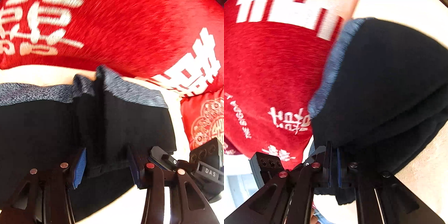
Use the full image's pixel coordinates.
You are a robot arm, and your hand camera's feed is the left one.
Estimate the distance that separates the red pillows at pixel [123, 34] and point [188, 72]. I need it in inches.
Approximately 9.8 in.
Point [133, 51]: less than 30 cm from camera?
yes
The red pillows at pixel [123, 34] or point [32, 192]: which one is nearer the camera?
Point [32, 192] is the nearer one.
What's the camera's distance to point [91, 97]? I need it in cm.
About 14.1 cm from the camera.
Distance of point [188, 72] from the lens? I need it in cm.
That's 25.4 cm.
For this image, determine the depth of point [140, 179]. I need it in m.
Close to 0.066 m.
